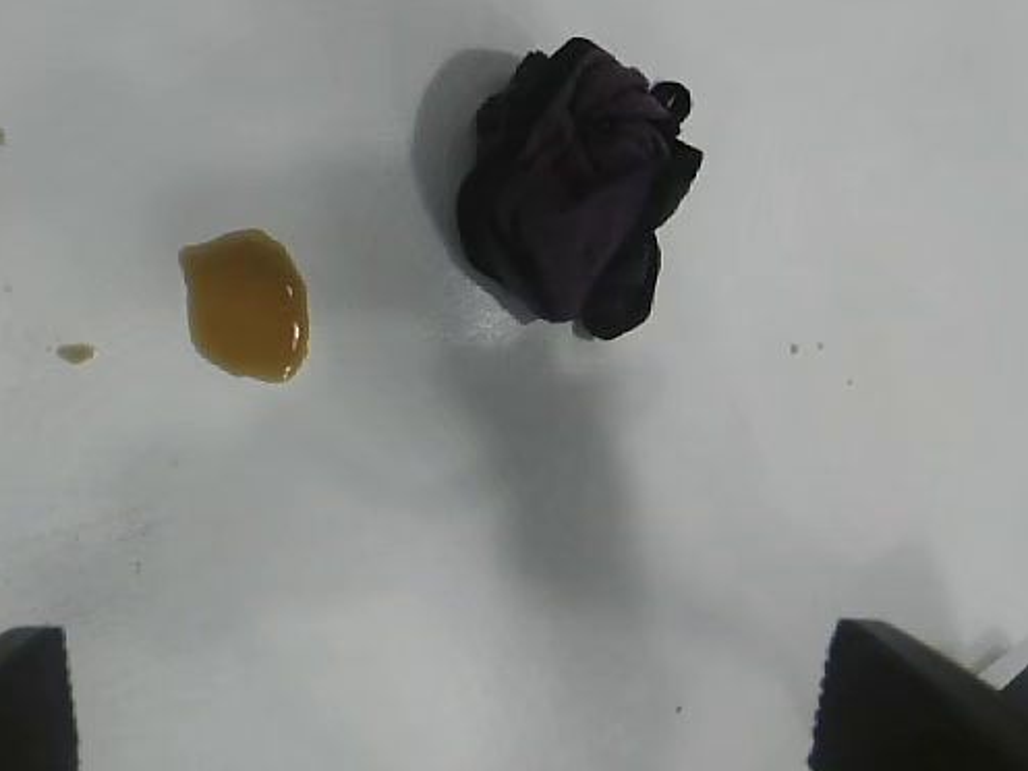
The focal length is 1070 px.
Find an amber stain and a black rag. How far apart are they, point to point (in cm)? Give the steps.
Amber stain: pixel (243, 278), depth ≈ 34.4 cm
Black rag: pixel (583, 162), depth ≈ 35.9 cm
Difference in the image plane ≈ 11.8 cm
Depth difference = 35.9 − 34.4 = 1.5 cm
Distance = √(difference in the image plane² + depth difference²) = √(11.8² + 1.5²) = 11.9 cm
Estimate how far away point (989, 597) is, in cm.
59.7
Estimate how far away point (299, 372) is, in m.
0.365
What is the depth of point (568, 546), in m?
0.440
